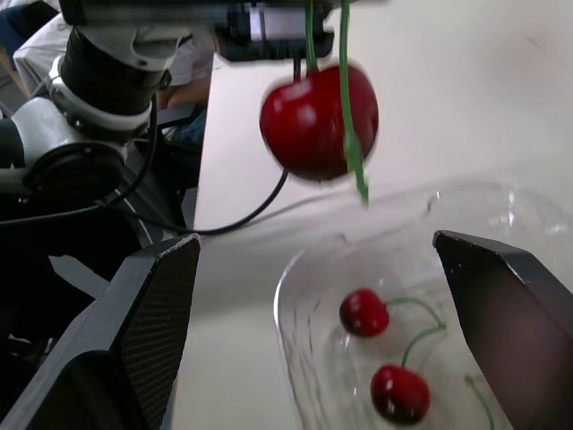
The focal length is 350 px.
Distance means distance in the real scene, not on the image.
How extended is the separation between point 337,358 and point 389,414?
1.96 inches

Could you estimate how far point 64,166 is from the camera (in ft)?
0.81

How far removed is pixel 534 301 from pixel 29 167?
29.4 centimetres

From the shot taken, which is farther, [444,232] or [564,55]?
[564,55]

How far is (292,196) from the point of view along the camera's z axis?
1.112ft

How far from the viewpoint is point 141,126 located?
0.895ft

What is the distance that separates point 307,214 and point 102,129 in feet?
0.58

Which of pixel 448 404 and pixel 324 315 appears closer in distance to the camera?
pixel 448 404

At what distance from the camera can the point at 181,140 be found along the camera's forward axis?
3.123ft

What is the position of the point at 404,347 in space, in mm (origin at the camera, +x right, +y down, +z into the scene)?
(76, 81, 221)

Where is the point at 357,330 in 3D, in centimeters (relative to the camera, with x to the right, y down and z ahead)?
(4.7, 7.2, 22.7)

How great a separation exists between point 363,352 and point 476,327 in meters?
0.16

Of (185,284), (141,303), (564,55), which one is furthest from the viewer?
(564,55)

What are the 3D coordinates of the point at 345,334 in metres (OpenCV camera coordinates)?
(0.041, 0.079, 0.240)

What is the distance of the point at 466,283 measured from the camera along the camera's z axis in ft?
0.28

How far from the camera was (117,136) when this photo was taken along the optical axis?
264 mm

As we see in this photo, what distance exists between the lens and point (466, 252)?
0.09 m

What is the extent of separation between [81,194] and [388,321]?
24.6 centimetres

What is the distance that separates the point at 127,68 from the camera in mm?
226

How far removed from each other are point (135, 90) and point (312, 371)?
0.23 m

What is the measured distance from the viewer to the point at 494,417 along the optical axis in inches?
7.26

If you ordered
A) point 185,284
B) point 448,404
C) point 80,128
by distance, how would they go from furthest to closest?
1. point 80,128
2. point 448,404
3. point 185,284

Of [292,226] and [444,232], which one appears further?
[292,226]
